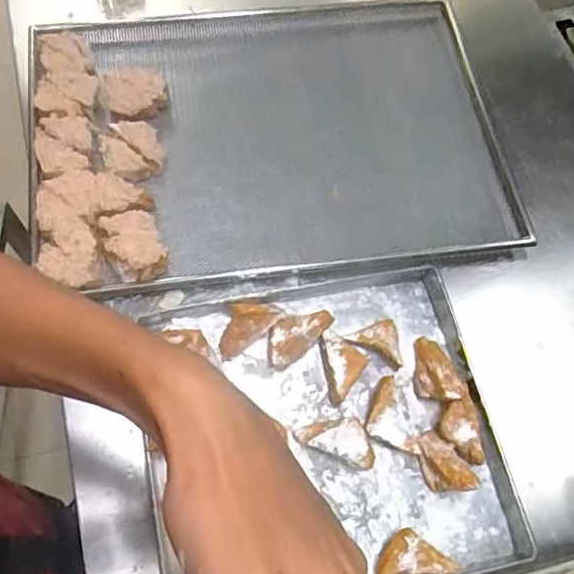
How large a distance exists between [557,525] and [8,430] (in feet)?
3.86

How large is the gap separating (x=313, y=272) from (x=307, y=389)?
140mm

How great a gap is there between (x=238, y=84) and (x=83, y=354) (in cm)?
66.3

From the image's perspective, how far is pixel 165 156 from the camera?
2.437 ft

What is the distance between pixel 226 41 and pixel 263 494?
79.5cm

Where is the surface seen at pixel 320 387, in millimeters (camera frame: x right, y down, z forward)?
(38, 116, 671)

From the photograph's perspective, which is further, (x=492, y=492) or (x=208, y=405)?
(x=492, y=492)

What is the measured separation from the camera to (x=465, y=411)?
0.64m

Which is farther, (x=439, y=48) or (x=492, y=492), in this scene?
(x=439, y=48)

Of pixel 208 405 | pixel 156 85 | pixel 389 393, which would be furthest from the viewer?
pixel 156 85

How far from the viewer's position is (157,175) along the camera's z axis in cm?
73.3

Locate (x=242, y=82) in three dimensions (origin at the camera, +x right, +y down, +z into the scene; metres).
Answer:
(-0.068, -0.306, 0.839)

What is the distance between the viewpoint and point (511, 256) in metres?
0.76

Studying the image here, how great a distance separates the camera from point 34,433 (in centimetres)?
133.8

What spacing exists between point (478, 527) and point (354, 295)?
28.2 centimetres

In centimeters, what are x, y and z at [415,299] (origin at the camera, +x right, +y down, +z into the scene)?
(15.5, 1.5, 71.0)

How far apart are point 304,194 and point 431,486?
384mm

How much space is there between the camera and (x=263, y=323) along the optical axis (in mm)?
669

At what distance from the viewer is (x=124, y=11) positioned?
84.8 centimetres

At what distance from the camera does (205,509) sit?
0.21 metres

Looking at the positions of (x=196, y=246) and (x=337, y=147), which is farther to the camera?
(x=337, y=147)

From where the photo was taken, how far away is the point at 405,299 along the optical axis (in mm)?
709

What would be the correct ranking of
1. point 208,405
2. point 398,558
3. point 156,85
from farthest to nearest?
point 156,85, point 398,558, point 208,405
